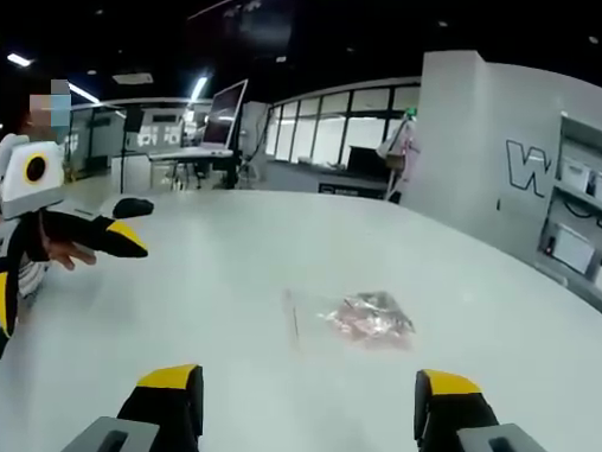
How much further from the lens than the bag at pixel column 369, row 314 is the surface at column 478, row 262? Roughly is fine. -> 29 cm
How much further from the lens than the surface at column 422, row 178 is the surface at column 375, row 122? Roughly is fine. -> 124 cm
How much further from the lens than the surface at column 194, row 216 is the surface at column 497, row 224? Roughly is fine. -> 147 cm
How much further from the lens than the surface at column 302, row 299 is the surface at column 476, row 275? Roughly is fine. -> 16 cm
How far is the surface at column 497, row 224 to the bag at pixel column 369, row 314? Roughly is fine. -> 258 cm
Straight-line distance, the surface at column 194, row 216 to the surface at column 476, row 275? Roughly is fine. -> 62 cm
